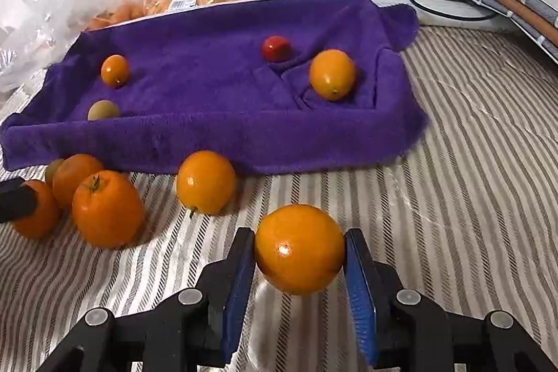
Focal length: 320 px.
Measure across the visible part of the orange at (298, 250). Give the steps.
Actual size ≈ 3.3 cm
Edge pixels: (297, 296), (301, 204)
Apparent size = √((301 − 297)² + (296 − 204)²) = 92 px
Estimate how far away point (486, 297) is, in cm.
11.4
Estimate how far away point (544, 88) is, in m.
0.22
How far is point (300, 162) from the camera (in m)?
0.17
